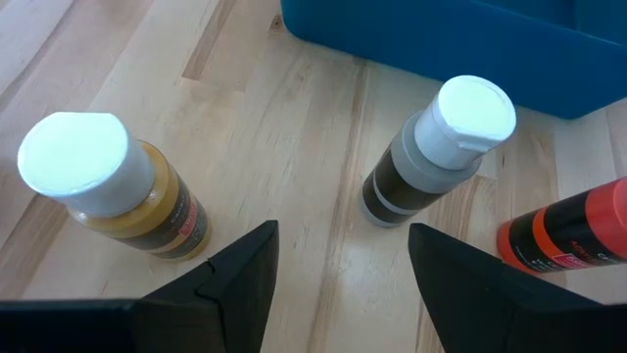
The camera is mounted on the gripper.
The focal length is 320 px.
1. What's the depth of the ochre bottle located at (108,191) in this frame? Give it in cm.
It's roughly 8.5 centimetres from the lens.
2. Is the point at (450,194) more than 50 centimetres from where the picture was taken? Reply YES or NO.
NO.
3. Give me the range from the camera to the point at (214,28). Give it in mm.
Estimated at 230 millimetres.
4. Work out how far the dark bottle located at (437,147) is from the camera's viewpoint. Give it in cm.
Roughly 10.8 centimetres from the viewpoint.
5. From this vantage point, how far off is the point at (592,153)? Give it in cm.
Depth: 22.5 centimetres.
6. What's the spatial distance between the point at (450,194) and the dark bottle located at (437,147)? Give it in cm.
I get 10.5 centimetres.
